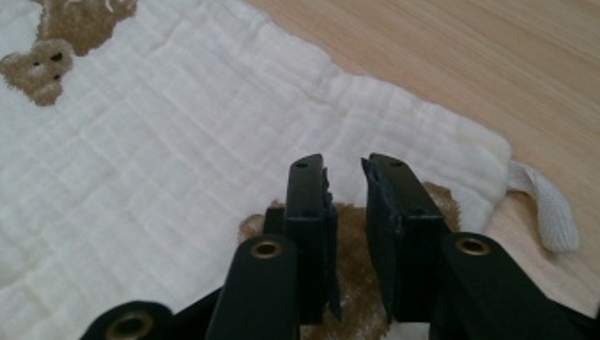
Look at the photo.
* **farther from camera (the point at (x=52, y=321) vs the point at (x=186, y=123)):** The point at (x=186, y=123).
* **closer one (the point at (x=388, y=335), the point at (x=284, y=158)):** The point at (x=388, y=335).
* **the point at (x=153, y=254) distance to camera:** 130 mm.
